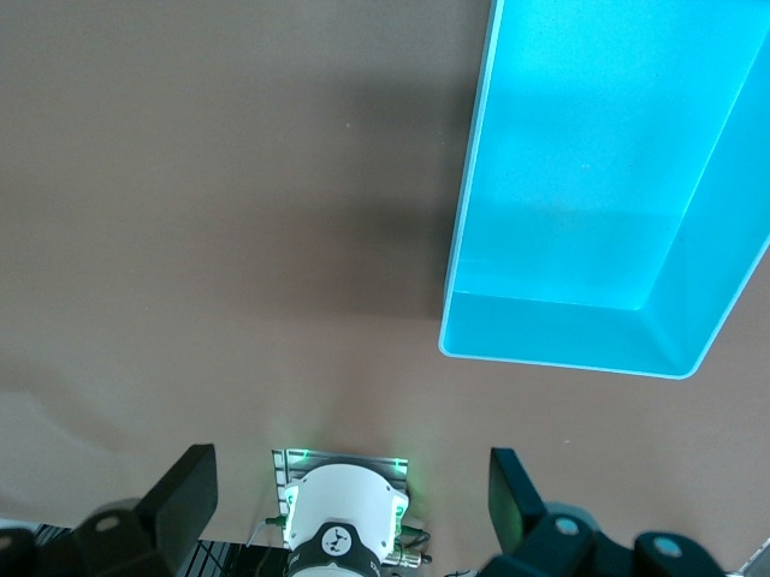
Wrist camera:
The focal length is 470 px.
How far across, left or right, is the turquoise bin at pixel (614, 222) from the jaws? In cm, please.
23.8 to the right
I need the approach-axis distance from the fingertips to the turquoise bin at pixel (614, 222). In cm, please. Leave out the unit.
30.6
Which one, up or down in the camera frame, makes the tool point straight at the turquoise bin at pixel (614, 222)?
up
